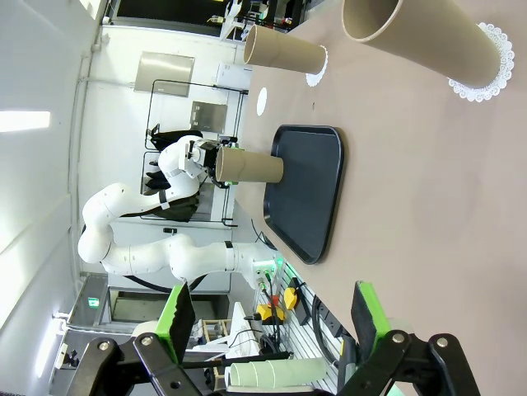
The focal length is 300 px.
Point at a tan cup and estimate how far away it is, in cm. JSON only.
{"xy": [236, 165], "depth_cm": 68.2}
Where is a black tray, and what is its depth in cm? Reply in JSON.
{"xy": [299, 204], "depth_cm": 64.7}
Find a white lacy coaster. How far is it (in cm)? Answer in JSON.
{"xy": [471, 94], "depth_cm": 25.2}
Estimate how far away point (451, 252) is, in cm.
27.8
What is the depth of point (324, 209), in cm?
54.2
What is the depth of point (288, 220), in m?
0.698
